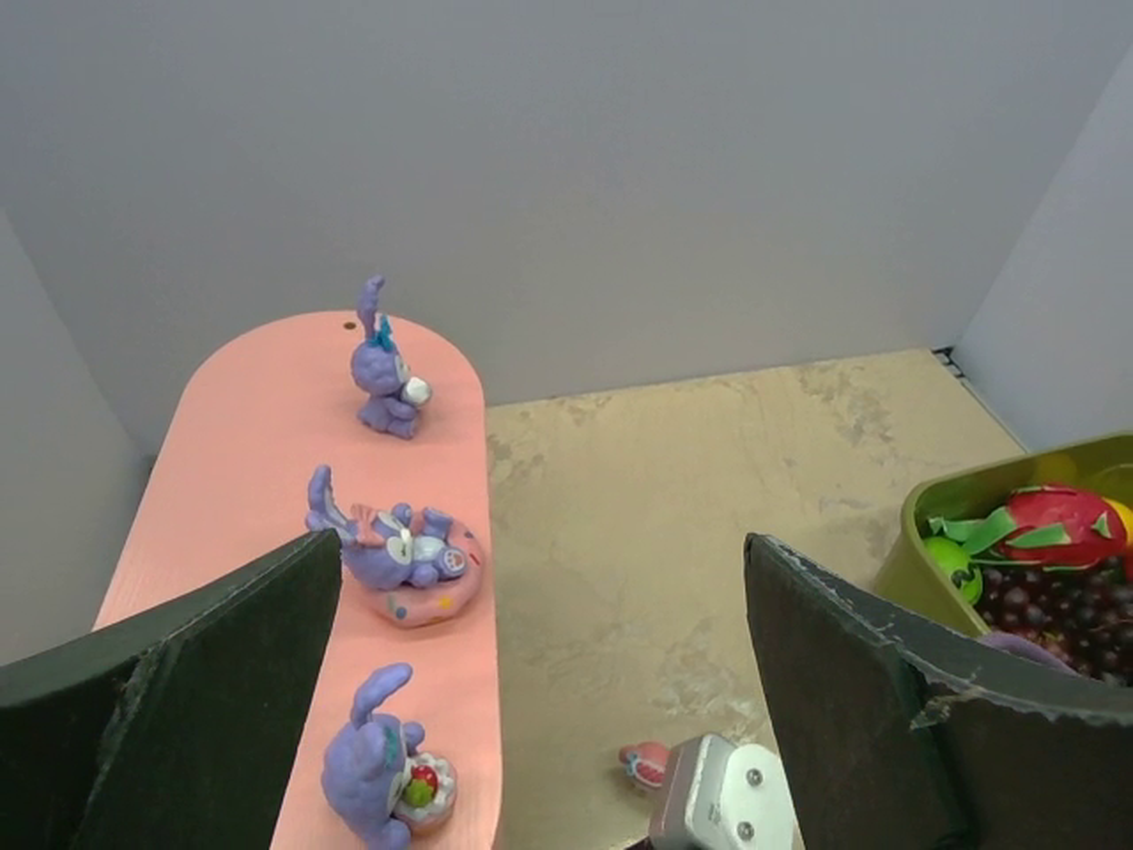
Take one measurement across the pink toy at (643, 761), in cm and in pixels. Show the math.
Actual size ~ 3.7 cm
Edges: (643, 742), (643, 788)
Size in pixels = 788 - 742 = 46 px
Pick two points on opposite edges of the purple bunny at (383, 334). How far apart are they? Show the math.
Actual size ~ 9.2 cm
Edges: (375, 279), (400, 436)
Size in pixels = sqrt((400 - 375)**2 + (436 - 279)**2) = 159 px
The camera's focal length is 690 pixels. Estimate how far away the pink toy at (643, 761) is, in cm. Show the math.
Depth = focal length * actual size / size in pixels = 690 * 3.7 / 46 = 55.5 cm
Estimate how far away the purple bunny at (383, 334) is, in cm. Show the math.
Depth = focal length * actual size / size in pixels = 690 * 9.2 / 159 = 39.9 cm
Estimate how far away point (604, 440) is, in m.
0.910
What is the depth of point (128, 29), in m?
0.542
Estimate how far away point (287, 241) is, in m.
0.701
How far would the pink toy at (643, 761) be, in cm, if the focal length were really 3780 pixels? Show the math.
Depth = focal length * actual size / size in pixels = 3780 * 3.7 / 46 = 304.0 cm
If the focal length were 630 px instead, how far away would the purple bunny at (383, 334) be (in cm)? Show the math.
Depth = focal length * actual size / size in pixels = 630 * 9.2 / 159 = 36.5 cm
